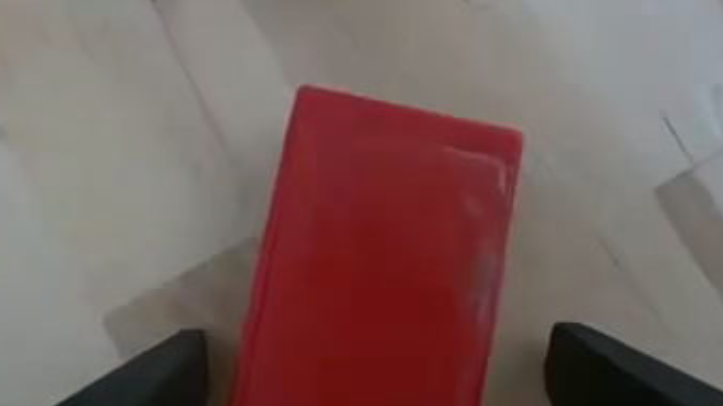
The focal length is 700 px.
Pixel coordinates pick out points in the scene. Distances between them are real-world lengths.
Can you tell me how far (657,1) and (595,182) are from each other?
0.035 meters

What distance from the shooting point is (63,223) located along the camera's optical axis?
110 mm

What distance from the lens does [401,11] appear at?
12.2 centimetres

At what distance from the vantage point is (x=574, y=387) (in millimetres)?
97

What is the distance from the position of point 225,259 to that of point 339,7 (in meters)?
0.048

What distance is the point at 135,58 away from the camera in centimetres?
11.7

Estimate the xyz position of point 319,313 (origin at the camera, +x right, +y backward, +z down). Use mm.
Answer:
(-6, -94, 15)

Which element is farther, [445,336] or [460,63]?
[460,63]

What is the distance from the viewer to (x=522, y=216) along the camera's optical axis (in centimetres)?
11.6

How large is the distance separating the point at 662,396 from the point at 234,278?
64mm

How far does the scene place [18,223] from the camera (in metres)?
0.110

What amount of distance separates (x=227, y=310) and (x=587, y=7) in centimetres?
8.1

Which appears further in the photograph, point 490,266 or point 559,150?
point 559,150

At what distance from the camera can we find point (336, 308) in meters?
0.094

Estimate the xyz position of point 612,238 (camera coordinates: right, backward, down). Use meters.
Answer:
(0.041, -0.116, 0.006)

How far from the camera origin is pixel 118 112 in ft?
0.378

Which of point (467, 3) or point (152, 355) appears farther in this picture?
point (467, 3)
